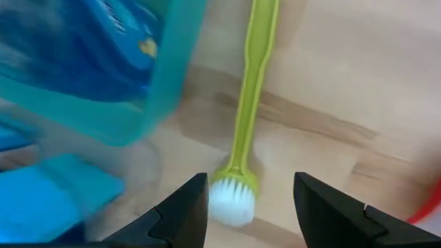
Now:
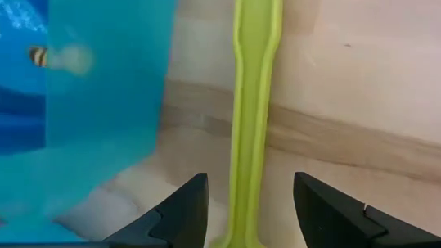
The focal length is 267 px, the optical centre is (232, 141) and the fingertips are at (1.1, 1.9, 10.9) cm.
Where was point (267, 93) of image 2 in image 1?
[261, 84]
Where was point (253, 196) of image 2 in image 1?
[249, 142]
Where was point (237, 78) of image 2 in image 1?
[244, 73]
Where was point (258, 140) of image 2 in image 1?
[253, 113]
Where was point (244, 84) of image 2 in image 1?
[249, 76]
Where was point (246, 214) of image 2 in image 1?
[242, 153]
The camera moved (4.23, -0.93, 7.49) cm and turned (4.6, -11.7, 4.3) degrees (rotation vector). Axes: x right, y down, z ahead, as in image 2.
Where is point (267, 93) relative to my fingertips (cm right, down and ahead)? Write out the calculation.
Same point in image 1: (261, 84)
Lens distortion: small
Without the rotation = (261, 84) rotated by (-4.6, 11.7, -4.3) degrees = (314, 100)
Disparity in x = 314 - 267 = 47 px
Pixels from centre = 314 - 232 = 82 px
Depth = (focal length * move right - pixels from centre * move ahead) / disparity = (267 * 4.23 - 82 * 7.49) / 47 = (1129.41 - 614.18) / 47 = 515.23 / 47 = 11.0 cm
Right of the camera = (x - centre x) * depth / focal length = (267 - 232) * 11.0 / 267 = 1.4 cm
Down from the camera = (y - centre y) * depth / focal length = (93 - 141) * 11.0 / 267 = -2.0 cm
From the fingertips = (right, down, depth) - fingertips = (1.4, -2.0, 11.0) - (1.1, 1.9, 10.9) = (0.3, -3.9, 0.1) cm
Would closing now pinch that exact spot? no
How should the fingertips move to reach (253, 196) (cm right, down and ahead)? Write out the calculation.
Same point in image 1: (249, 142)
Lens distortion: small
Without the rotation = (249, 142) rotated by (-4.6, 11.7, -4.3) degrees = (306, 161)
Disparity in x = 306 - 253 = 53 px
Pixels from centre = 306 - 232 = 74 px
Depth = (focal length * move right - pixels from centre * move ahead) / disparity = (267 * 4.23 - 74 * 7.49) / 53 = (1129.41 - 554.26) / 53 = 575.15 / 53 = 10.9 cm
Right of the camera = (x - centre x) * depth / focal length = (253 - 232) * 10.9 / 267 = 0.9 cm
Down from the camera = (y - centre y) * depth / focal length = (196 - 141) * 10.9 / 267 = 2.2 cm
From the fingertips = (right, down, depth) - fingertips = (0.9, 2.2, 10.9) - (1.1, 1.9, 10.9) = (-0.2, 0.3, 0.0) cm
Would closing now pinch that exact spot? yes
